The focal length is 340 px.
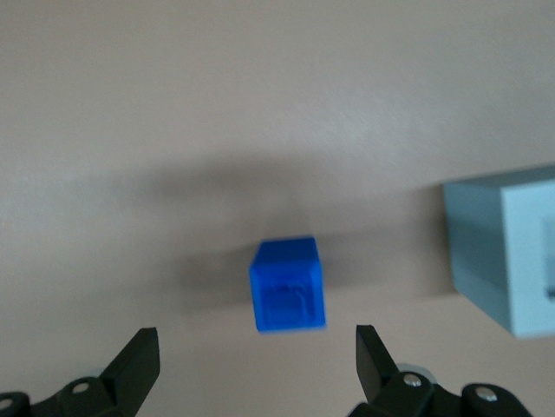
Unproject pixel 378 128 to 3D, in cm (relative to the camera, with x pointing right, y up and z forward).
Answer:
(7.6, 6.3, 26.0)

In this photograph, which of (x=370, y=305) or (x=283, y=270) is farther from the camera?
(x=370, y=305)

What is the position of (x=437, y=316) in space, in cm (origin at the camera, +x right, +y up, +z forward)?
(12.9, -8.9, 27.5)

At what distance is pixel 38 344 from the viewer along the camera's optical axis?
0.972ft

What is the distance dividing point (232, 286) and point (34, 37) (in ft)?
0.84

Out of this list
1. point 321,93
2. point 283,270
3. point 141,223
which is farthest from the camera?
point 141,223

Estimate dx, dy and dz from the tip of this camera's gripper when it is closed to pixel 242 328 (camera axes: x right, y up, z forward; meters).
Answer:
(-0.024, -0.049, 0.131)

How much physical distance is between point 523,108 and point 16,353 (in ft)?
1.55

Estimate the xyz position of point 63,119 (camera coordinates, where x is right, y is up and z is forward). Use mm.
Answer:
(-178, 73, 271)

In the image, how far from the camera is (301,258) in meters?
0.21

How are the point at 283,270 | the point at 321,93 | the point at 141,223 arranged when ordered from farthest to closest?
the point at 141,223, the point at 321,93, the point at 283,270

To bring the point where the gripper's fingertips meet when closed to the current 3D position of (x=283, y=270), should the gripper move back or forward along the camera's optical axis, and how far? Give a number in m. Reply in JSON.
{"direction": "forward", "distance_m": 0.041}

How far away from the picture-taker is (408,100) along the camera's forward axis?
256 mm

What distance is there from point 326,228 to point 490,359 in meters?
0.18

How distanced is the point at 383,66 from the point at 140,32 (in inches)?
7.50

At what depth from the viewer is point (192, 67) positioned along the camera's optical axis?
26.1 cm

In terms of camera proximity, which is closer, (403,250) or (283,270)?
(283,270)

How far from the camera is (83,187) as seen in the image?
0.910ft

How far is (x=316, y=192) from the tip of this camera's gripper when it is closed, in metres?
0.14

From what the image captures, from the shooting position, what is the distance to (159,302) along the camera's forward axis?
28.6 cm

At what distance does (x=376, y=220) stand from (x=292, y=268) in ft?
0.34

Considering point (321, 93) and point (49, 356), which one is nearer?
point (321, 93)

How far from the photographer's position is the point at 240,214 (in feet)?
0.90

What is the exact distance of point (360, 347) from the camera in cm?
12.7

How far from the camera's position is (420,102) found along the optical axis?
0.26 metres

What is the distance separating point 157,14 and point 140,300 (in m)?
0.23

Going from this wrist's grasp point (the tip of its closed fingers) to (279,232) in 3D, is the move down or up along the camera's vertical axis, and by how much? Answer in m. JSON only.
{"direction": "up", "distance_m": 0.034}
